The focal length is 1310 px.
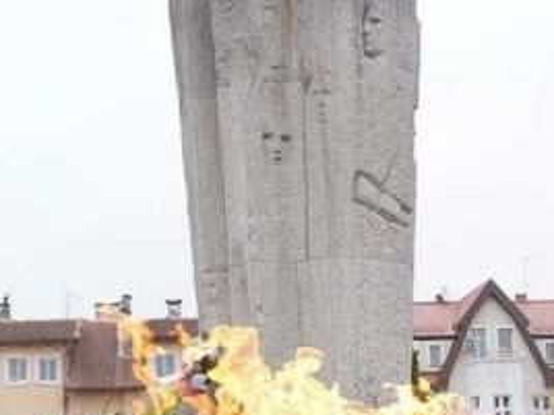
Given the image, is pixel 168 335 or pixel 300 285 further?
pixel 168 335

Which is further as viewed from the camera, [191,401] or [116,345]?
[116,345]

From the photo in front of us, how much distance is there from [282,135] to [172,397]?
2.55 metres

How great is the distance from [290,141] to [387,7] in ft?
4.91

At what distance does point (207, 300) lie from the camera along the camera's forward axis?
12949 mm

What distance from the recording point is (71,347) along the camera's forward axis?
51601mm

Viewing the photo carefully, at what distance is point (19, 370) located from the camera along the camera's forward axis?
169 feet

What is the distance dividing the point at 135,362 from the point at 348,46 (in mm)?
3341

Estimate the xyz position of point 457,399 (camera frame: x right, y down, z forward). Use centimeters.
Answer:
(80, 85, 574)

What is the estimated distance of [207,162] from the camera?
42.7 ft

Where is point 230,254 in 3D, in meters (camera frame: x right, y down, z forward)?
(-0.43, 0.44, 12.24)

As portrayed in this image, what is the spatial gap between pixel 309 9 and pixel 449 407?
669cm

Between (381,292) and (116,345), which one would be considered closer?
(381,292)

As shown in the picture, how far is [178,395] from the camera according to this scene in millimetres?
11703

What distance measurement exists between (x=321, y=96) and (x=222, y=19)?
1.39 metres

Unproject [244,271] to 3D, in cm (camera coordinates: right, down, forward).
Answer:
(-29, 58, 1189)

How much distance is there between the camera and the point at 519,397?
45.2 metres

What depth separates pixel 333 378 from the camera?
11.0 m

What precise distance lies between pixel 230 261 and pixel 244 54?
6.29 ft

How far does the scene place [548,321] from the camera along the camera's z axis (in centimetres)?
4774

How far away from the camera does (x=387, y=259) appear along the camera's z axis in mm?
11498
